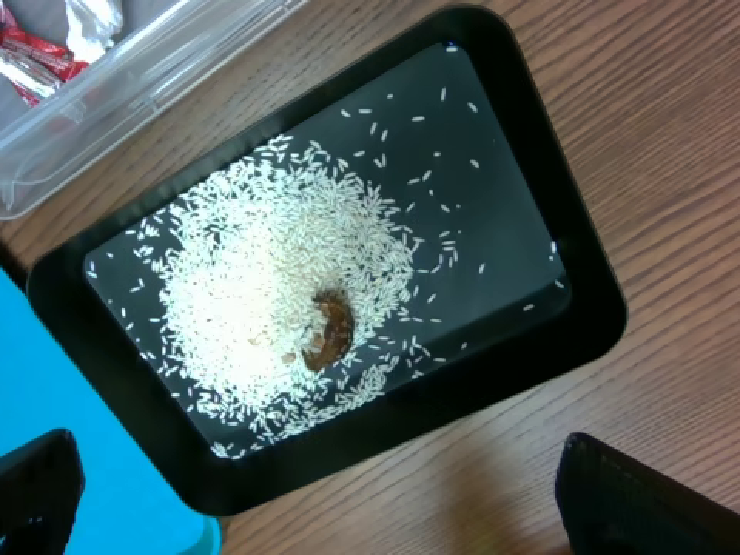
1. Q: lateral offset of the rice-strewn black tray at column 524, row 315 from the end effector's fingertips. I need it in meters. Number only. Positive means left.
-0.121
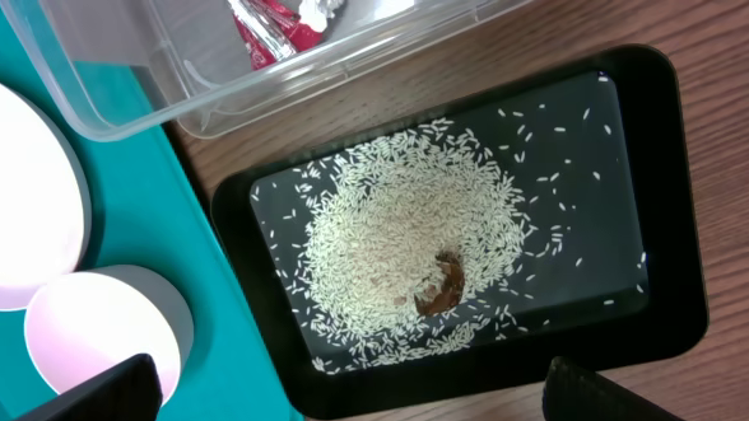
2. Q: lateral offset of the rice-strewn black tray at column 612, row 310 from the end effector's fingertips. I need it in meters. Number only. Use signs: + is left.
-0.183
